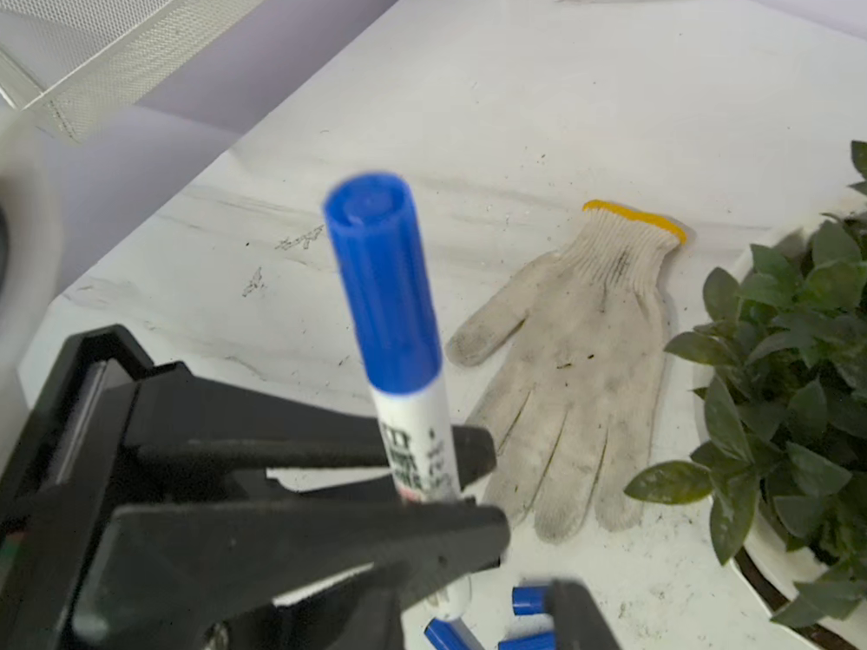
Prompt: With the white work glove as the reference, is the blue pen cap at (x=371, y=221) down or up on screen?
Response: up

Prompt: From the camera's view, to reach the white work glove, which way must the blue pen cap at (x=371, y=221) travel horizontally?
Response: right

Prompt: Which is it for the white work glove to reach the blue pen cap at (x=371, y=221): farther from the camera, or closer to it?
Response: closer

